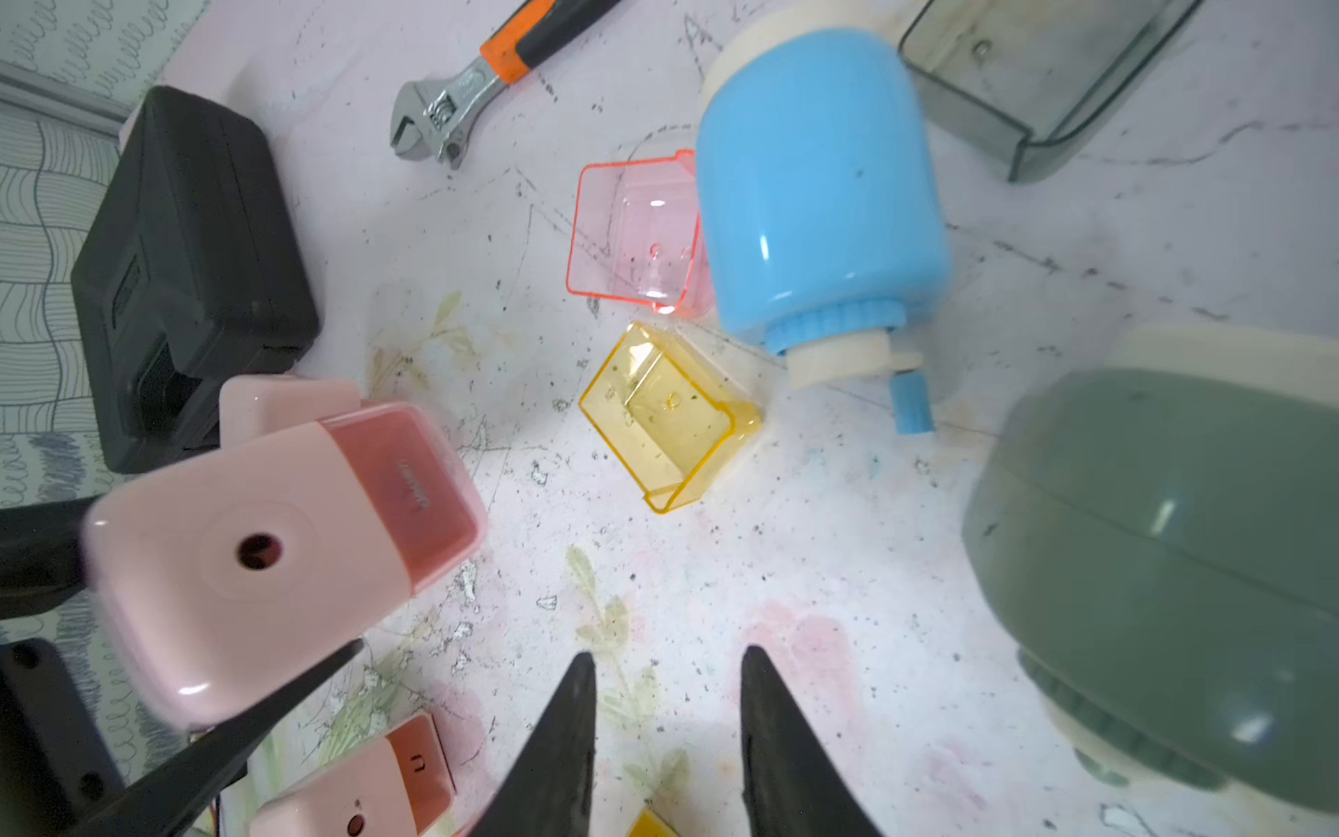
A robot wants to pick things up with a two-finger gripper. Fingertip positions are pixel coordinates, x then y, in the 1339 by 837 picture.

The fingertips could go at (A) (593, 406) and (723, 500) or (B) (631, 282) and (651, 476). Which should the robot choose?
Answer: A

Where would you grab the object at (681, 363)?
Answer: [[625, 482], [745, 342]]

